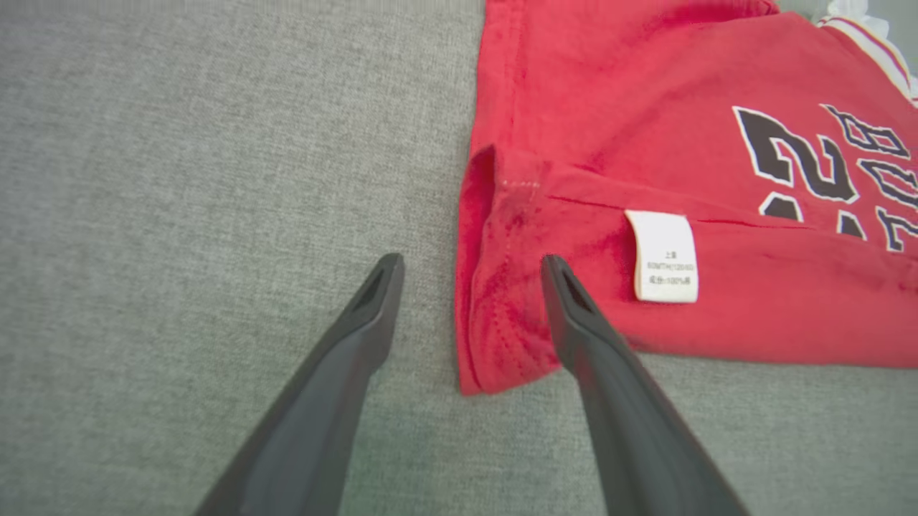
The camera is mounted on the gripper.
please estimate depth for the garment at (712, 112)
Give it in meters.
0.170 meters

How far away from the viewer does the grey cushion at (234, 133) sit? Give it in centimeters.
10.9 centimeters

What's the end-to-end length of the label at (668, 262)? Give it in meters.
0.033 meters

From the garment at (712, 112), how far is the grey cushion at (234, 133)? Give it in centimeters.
20.8 centimeters

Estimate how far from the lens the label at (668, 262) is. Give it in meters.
0.118 meters

